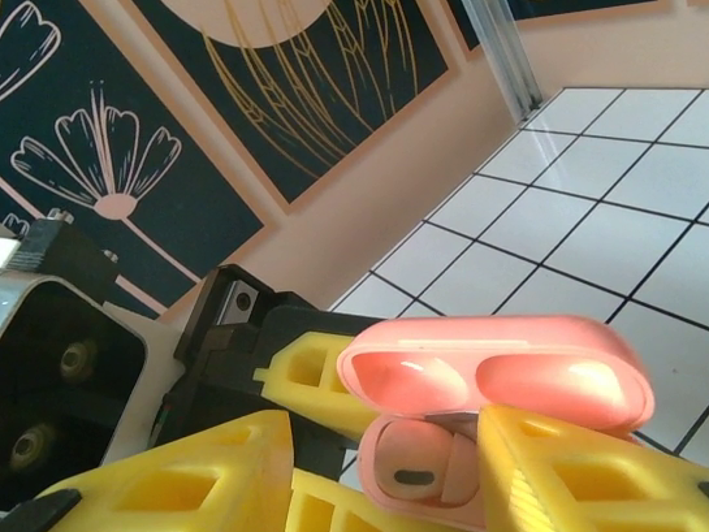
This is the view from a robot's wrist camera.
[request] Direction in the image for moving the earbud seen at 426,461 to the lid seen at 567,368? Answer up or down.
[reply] up
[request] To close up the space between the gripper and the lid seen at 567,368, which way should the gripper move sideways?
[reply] right
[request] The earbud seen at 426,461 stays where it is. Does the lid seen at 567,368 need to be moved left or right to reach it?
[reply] left
